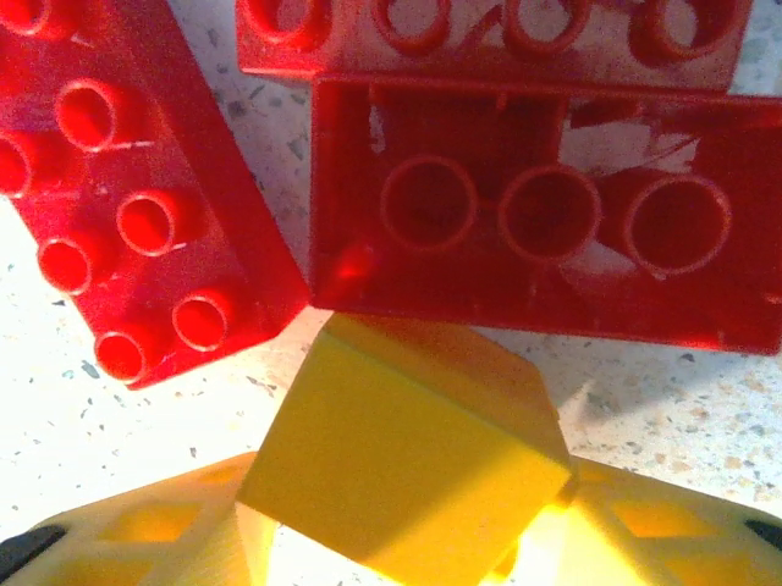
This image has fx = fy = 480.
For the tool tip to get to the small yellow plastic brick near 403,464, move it 0 millimeters right, 23 millimeters up and 19 millimeters back.
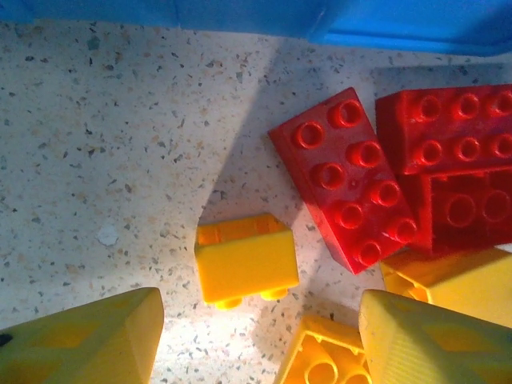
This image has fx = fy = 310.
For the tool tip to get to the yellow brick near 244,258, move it 5 millimeters left, 10 millimeters up and 10 millimeters forward.
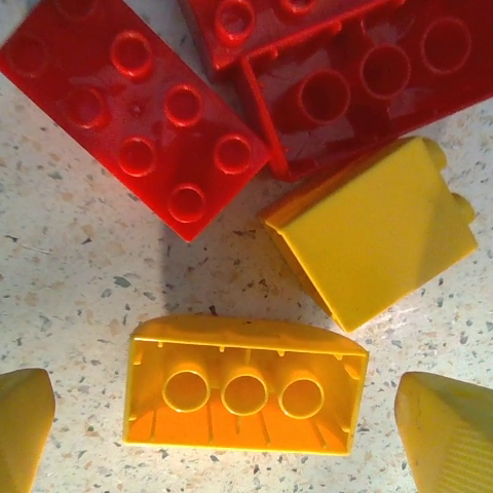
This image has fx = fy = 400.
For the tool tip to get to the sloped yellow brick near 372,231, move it 34 millimeters right, 34 millimeters up and 17 millimeters forward.
